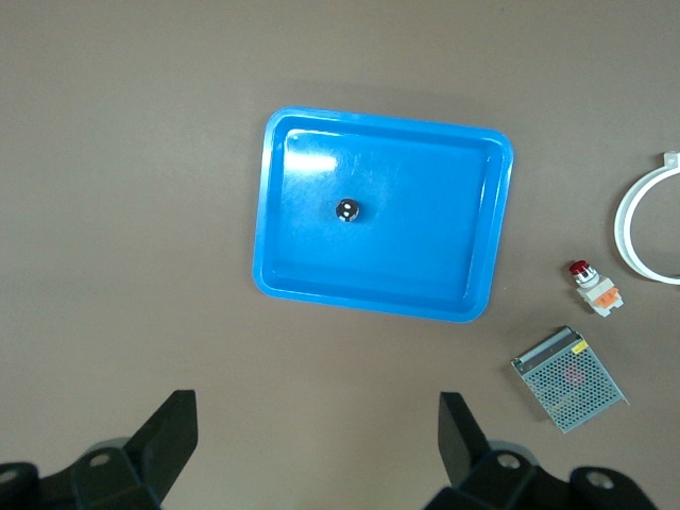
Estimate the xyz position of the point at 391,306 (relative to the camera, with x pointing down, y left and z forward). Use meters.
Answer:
(0.066, -0.068, 0.580)

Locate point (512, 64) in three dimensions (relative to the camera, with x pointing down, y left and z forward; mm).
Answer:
(-262, -227, 548)

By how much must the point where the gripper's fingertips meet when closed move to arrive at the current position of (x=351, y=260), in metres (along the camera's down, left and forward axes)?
(-0.060, -0.022, 0.437)

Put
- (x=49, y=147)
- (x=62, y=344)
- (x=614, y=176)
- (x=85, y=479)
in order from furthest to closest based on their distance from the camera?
(x=62, y=344) → (x=49, y=147) → (x=614, y=176) → (x=85, y=479)

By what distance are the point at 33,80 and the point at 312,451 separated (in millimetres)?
691

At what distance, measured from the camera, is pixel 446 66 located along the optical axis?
1.813 ft

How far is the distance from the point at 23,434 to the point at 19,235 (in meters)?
0.332

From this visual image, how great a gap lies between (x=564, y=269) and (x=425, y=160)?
0.831 feet

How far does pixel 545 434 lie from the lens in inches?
24.69

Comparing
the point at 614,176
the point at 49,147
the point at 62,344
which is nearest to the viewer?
the point at 614,176

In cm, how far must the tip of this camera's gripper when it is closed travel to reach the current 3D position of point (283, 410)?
51.9

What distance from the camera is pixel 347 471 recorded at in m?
0.656

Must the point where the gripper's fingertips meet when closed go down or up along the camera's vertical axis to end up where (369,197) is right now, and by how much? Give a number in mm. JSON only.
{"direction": "up", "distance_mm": 151}

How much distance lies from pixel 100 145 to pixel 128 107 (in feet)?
0.226

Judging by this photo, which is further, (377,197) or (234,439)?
(234,439)

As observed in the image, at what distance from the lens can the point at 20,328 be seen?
0.648 m

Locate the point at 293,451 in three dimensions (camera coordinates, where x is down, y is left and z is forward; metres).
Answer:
(0.306, 0.079, 0.656)

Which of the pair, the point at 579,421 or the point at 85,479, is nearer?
the point at 85,479

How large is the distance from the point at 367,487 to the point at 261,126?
57.9 centimetres

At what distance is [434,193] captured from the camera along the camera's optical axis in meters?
0.579

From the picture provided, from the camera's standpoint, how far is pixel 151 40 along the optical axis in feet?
1.867

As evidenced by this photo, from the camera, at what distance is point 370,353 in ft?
2.042

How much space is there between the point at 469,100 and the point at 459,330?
326 mm

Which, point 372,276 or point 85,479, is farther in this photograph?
point 372,276

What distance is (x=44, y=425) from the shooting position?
26.51 inches

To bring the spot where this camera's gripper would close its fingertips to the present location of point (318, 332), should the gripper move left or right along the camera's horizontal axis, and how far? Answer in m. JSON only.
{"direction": "left", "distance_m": 0.028}

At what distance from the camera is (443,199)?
0.580 metres
